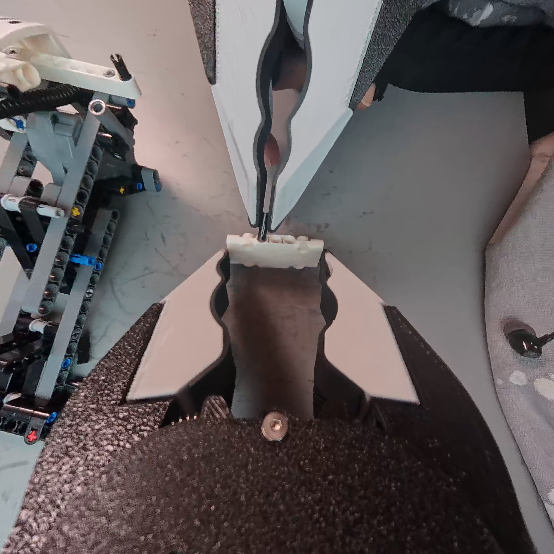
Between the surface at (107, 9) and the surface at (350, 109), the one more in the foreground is the surface at (350, 109).
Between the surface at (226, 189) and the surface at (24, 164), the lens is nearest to the surface at (24, 164).
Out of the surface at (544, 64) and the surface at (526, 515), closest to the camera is the surface at (526, 515).
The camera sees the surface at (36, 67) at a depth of 11.2 centimetres.
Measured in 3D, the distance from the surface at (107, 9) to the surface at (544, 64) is 37.0 centimetres.
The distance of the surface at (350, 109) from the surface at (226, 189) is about 9.8 centimetres.
